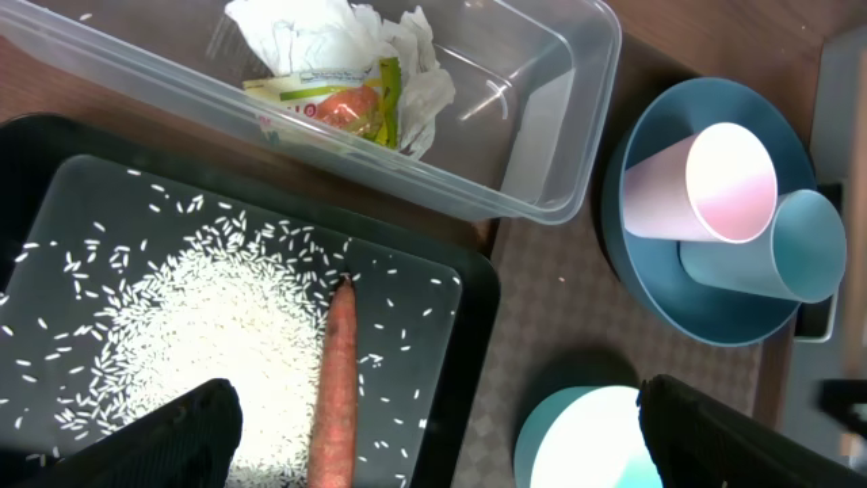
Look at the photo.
If the pink cup at (679,187) is the target, which direction of camera turn would worsen the aim, right or left?
left
If this photo were flipped vertically, would the carrot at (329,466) appear on the left or right side of the gripper?
left
In a swap of the pink cup at (679,187) and the carrot, is the carrot's trip across the image toward the right or left?
right
Seen from the wrist camera, if the light-blue cup at (795,263) were carried over to a box held by the gripper, which way would the light-blue cup at (795,263) move, left or right?
left
